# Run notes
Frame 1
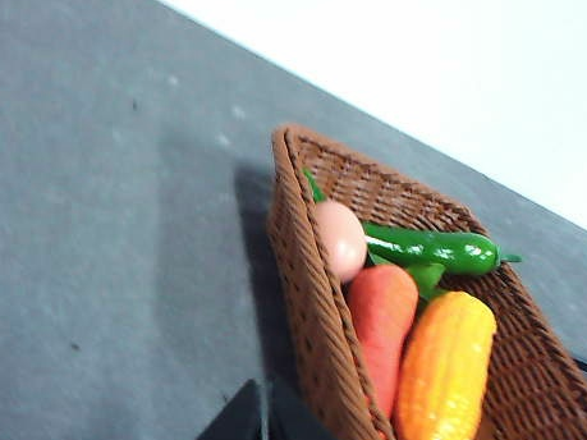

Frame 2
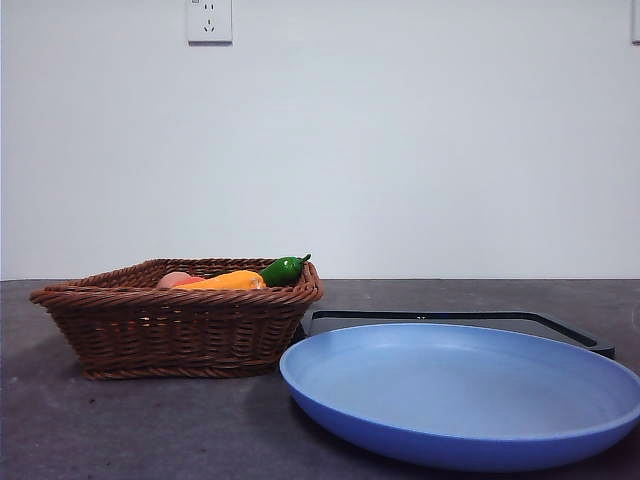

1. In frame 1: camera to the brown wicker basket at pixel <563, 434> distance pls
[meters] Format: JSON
{"value_m": 0.337}
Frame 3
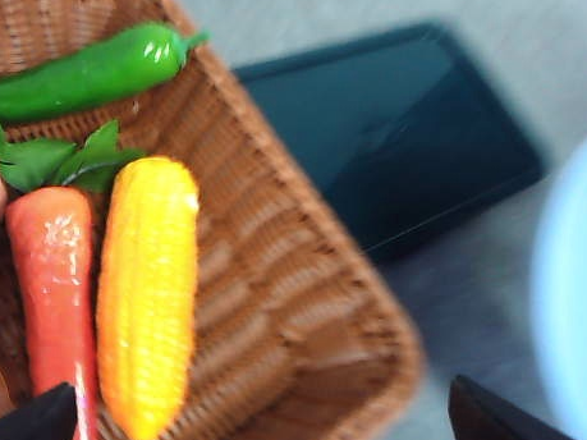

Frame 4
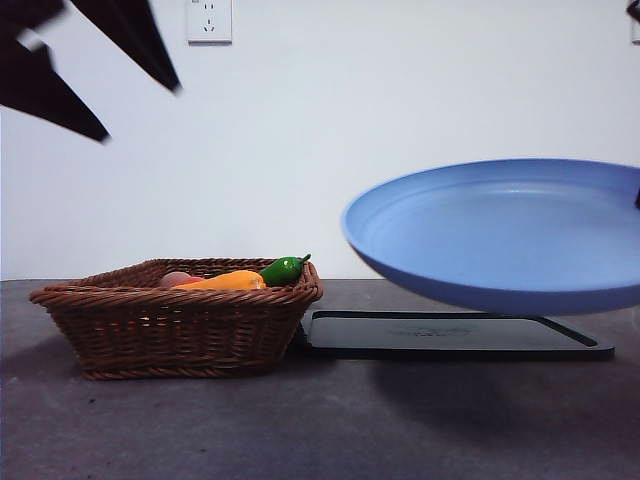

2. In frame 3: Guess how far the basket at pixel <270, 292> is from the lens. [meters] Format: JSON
{"value_m": 0.322}
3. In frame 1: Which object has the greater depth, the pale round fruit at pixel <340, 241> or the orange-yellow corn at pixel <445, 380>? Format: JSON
{"value": "pale round fruit"}
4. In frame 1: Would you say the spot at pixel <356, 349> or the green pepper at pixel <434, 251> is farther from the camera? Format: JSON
{"value": "green pepper at pixel <434, 251>"}
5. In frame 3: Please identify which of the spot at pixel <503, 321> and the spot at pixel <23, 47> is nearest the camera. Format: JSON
{"value": "spot at pixel <23, 47>"}
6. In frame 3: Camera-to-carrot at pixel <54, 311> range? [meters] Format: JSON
{"value_m": 0.254}
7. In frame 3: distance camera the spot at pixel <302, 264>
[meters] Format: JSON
{"value_m": 0.309}
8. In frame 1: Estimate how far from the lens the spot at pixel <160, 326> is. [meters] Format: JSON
{"value_m": 0.287}
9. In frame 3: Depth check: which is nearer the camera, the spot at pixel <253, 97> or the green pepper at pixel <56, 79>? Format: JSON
{"value": "green pepper at pixel <56, 79>"}
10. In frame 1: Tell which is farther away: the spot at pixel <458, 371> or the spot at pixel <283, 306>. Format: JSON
{"value": "spot at pixel <283, 306>"}
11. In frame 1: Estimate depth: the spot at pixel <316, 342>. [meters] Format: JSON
{"value_m": 0.272}
